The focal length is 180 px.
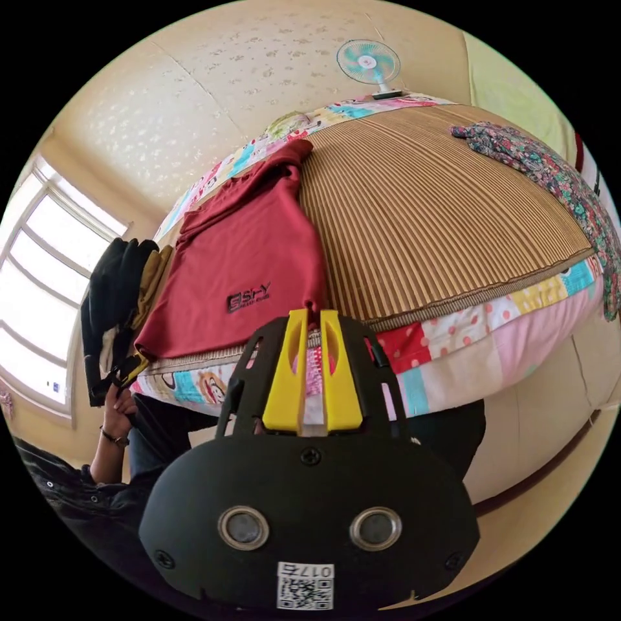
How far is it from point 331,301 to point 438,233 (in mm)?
156

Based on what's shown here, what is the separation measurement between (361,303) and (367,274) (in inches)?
1.39

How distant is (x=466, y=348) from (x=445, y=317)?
36 mm

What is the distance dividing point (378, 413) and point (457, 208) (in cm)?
27.3

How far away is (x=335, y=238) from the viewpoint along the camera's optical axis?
0.230 meters

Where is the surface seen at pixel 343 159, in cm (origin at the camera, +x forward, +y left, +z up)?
(31.9, -7.1, 35.7)

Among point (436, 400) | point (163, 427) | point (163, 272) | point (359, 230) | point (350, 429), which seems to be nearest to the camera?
point (350, 429)

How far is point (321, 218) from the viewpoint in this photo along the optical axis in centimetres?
25.9

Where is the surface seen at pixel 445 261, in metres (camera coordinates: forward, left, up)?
(0.160, -0.142, 0.060)

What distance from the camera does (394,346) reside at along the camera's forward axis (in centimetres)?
15.6

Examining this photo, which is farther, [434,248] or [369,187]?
[369,187]

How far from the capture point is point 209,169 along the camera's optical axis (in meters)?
1.076

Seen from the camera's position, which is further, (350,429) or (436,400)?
(436,400)

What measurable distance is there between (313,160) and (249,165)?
1.525 feet

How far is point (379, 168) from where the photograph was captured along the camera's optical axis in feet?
0.857

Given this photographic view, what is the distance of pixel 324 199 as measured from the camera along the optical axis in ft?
0.907

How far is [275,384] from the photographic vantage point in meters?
0.073

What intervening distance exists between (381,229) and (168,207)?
6.817ft

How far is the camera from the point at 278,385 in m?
0.072

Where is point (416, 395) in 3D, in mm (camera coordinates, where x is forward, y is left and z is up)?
(142, -95, -71)

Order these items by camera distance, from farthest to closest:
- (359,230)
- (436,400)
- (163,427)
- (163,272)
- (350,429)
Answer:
(163,272) → (163,427) → (359,230) → (436,400) → (350,429)

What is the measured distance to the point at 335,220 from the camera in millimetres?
245

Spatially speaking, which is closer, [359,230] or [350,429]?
[350,429]
